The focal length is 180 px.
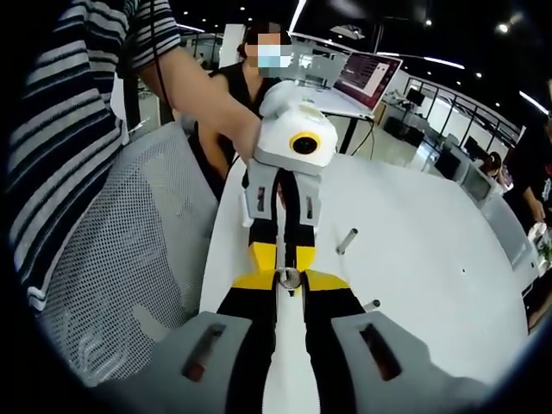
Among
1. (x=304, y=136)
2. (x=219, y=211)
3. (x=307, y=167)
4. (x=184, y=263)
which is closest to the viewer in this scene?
(x=304, y=136)

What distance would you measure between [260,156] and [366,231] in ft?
0.974

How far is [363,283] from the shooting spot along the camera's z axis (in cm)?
25.9

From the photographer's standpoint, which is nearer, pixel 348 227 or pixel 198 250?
pixel 198 250

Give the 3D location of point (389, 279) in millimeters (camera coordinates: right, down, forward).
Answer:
(192, 148, 268)

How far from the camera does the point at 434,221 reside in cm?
45.5

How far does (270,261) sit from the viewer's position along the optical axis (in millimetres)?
151

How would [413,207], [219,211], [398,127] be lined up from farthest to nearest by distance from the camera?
[398,127] > [413,207] > [219,211]

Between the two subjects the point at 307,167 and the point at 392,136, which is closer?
the point at 307,167

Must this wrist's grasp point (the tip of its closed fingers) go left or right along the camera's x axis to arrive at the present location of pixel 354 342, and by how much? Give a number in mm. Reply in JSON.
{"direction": "right", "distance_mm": 19}

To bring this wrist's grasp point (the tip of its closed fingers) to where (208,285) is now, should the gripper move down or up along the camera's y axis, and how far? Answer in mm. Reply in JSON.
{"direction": "down", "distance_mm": 57}

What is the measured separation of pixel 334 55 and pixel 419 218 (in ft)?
17.745

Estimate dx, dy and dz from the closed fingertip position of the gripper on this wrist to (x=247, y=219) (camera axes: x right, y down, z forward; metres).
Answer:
(-0.037, -0.043, 0.038)

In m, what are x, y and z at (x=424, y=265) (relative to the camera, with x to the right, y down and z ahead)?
(0.323, 0.153, 0.305)

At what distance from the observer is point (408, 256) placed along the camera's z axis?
0.319m

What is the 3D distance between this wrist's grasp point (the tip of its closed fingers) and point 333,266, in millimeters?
177

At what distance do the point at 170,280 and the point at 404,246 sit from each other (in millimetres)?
450

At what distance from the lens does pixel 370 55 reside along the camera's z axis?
0.537m

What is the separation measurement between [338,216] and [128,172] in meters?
0.379

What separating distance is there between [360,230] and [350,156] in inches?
15.79

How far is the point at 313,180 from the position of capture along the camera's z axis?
0.652 feet

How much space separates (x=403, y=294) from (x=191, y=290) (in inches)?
13.95

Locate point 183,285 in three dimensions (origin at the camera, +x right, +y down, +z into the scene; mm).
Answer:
(-141, 122, 207)

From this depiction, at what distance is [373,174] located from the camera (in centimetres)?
58.8

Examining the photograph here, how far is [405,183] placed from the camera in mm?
609

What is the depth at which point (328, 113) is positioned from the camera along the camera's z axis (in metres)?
0.534

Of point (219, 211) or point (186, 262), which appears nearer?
point (186, 262)
